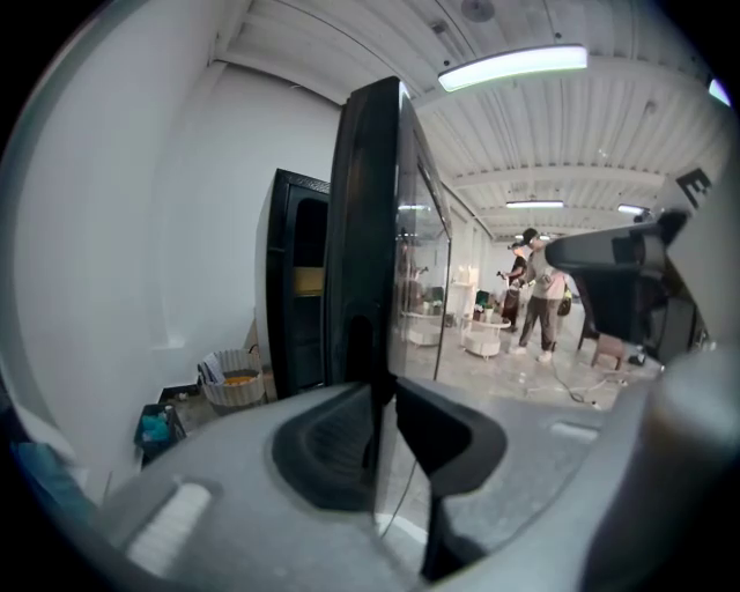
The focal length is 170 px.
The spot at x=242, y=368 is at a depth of 881 mm.
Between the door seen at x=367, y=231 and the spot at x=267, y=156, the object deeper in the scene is the spot at x=267, y=156.
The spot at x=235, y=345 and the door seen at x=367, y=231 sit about 1573 mm from each other.
